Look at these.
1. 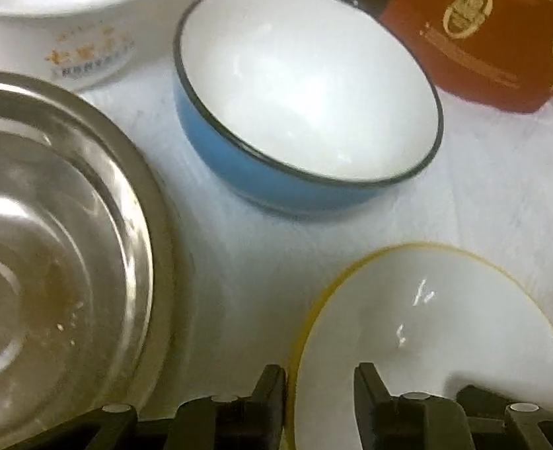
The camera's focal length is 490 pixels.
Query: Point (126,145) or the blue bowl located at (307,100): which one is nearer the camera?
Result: point (126,145)
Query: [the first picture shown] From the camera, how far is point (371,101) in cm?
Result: about 27.4 centimeters
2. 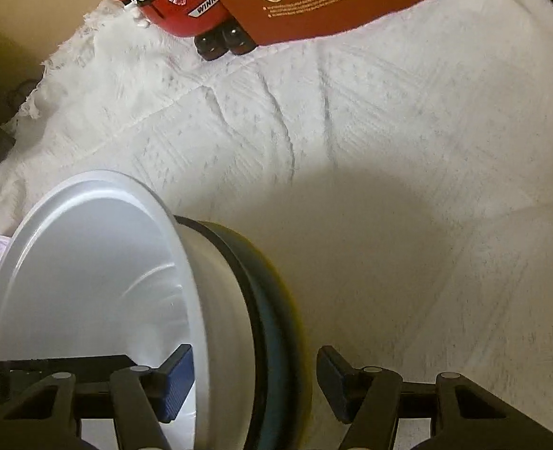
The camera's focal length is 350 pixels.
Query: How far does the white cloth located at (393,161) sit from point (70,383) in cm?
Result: about 19.1 centimeters
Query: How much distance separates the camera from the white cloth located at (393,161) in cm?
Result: about 19.8 centimeters
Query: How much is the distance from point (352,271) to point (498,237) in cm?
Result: about 7.9 centimeters
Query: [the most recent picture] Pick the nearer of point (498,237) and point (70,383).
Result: point (70,383)
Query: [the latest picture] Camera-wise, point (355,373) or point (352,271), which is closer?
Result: point (355,373)
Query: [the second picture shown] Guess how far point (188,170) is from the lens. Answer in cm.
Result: about 28.9 centimeters
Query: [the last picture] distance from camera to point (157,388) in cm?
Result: about 8.4 centimeters
